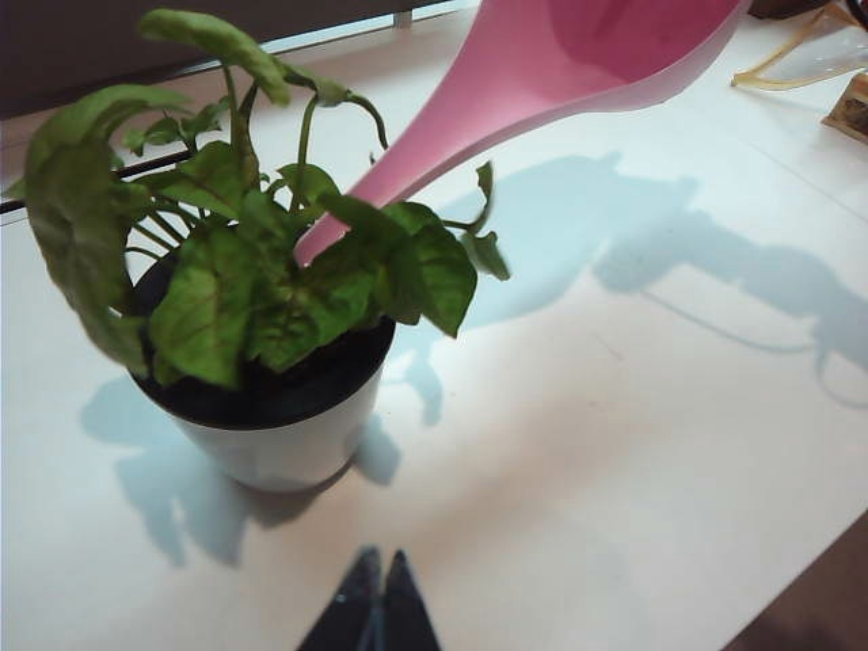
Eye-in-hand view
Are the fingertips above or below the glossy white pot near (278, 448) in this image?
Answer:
The fingertips appear below the glossy white pot near (278, 448) in the image.
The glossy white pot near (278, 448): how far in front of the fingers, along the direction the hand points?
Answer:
The glossy white pot near (278, 448) is 17.0 cm ahead.
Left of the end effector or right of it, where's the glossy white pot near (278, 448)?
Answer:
That's left.
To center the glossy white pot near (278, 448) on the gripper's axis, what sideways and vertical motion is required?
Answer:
The alignment correction needed for the glossy white pot near (278, 448) in gripper coordinates is 7.4 cm left and 11.9 cm down.
